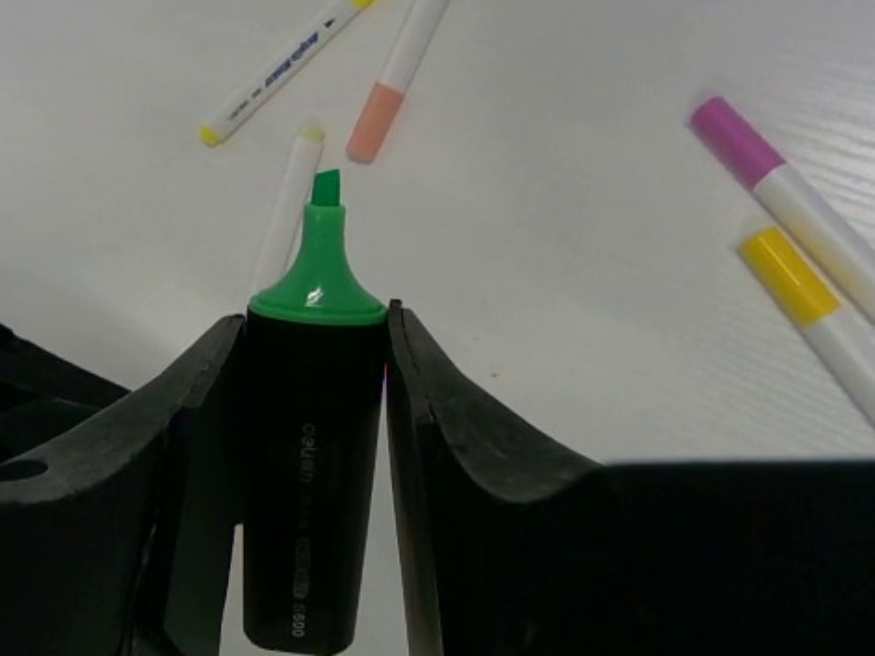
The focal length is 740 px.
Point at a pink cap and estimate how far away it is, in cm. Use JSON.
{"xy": [721, 127], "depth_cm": 23.3}
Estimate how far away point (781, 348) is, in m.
0.225
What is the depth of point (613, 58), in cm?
25.8
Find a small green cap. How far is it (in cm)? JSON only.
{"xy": [322, 292], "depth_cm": 13.5}
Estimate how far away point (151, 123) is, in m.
0.357
